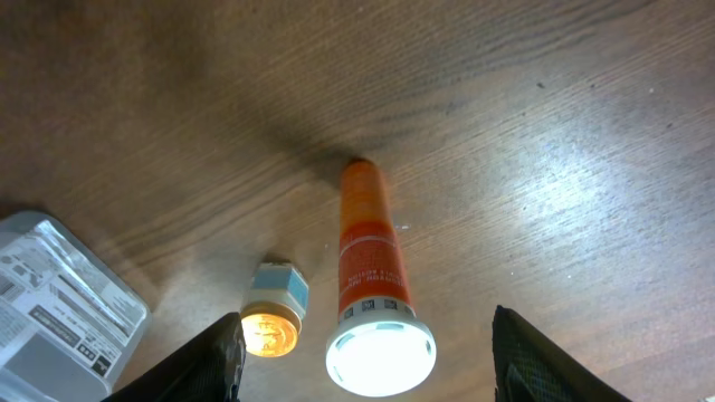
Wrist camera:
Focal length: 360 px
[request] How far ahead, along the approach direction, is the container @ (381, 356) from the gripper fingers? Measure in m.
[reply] 0.010 m
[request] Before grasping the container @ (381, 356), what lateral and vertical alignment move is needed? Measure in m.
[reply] right 0.008 m; down 0.019 m
